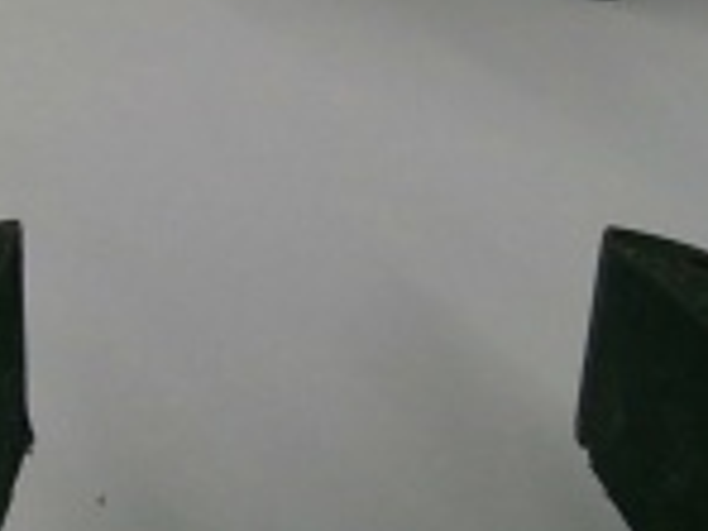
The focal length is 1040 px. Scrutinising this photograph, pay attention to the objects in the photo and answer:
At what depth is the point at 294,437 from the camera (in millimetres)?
164

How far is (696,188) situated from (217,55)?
0.312 ft

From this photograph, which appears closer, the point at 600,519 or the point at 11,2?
the point at 600,519

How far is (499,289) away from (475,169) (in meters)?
0.03

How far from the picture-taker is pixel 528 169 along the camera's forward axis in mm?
201

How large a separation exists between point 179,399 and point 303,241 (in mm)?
38

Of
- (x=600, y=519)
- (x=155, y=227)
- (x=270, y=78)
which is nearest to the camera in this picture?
(x=600, y=519)

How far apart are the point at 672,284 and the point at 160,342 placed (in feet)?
0.33

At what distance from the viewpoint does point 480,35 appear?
221 mm

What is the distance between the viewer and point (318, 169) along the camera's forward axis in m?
0.20

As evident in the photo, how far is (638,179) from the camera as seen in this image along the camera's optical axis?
20.2 cm

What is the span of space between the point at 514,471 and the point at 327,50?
0.312 feet

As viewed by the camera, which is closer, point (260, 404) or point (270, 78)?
point (260, 404)

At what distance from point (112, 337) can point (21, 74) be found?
0.07 meters

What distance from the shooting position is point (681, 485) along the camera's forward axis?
89 mm

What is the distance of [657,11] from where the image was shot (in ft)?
0.76

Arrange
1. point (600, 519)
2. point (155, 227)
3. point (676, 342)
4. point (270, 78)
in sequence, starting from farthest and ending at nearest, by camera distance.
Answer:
point (270, 78) > point (155, 227) > point (600, 519) > point (676, 342)

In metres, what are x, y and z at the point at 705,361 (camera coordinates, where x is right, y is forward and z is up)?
(0.027, 0.085, -0.007)

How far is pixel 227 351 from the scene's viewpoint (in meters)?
0.17

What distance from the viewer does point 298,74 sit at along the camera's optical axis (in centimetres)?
21.0

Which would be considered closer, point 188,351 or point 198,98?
point 188,351

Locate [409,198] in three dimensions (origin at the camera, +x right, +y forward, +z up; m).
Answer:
(0.009, 0.194, 0.012)

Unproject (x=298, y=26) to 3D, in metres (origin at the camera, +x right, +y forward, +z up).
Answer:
(-0.012, 0.218, 0.050)
